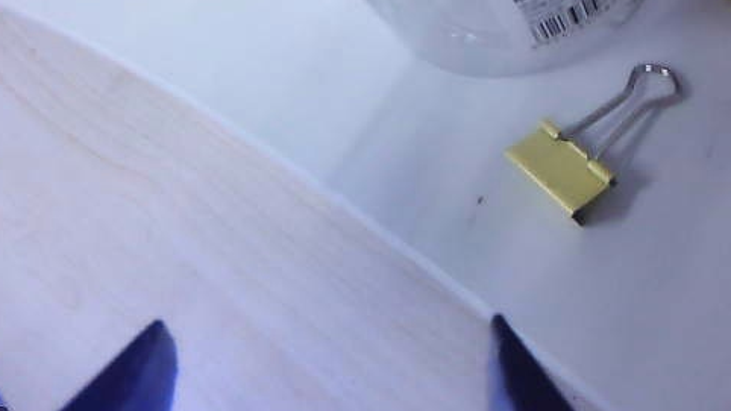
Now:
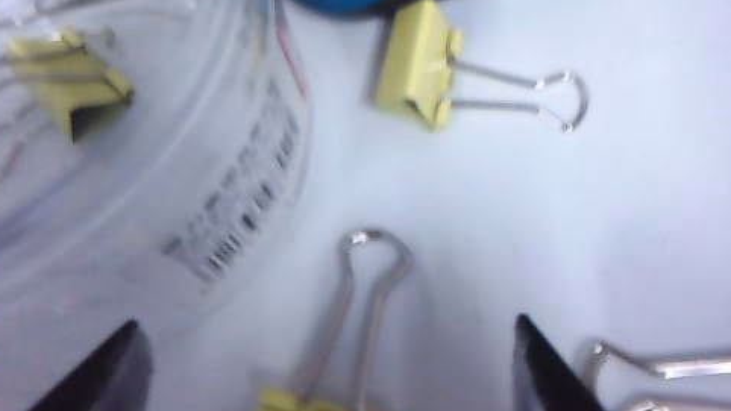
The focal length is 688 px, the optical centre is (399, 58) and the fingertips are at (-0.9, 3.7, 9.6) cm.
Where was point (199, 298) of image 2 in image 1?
[529, 48]
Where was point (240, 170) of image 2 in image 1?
out of view
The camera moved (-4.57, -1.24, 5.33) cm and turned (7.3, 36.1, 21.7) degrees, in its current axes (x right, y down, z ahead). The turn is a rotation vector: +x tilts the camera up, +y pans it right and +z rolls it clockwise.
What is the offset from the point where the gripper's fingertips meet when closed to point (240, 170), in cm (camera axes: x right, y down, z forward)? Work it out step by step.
Same point in image 1: out of view, so can't triangulate
Depth by eye ~ 11.9 cm
Right of the camera = (x - centre x) * depth / focal length = (240 - 399) * 11.9 / 688 = -2.8 cm
Down from the camera = (y - centre y) * depth / focal length = (170 - 58) * 11.9 / 688 = 1.9 cm
From the fingertips = (right, down, depth) - fingertips = (-2.8, 1.9, 11.9) - (-0.9, 3.7, 9.6) = (-1.9, -1.8, 2.3) cm
Is that point where the fingertips would close? no
